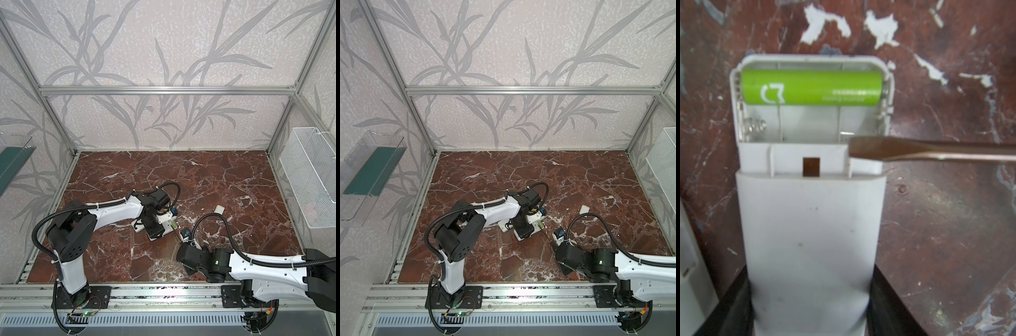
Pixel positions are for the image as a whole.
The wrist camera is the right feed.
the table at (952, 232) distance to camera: 111 millimeters
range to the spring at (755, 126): 61 millimeters
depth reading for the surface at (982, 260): 123 millimeters
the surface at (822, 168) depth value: 64 millimeters
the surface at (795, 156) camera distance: 61 millimeters
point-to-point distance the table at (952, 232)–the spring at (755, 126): 109 millimeters
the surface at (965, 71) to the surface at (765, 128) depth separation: 21 millimeters
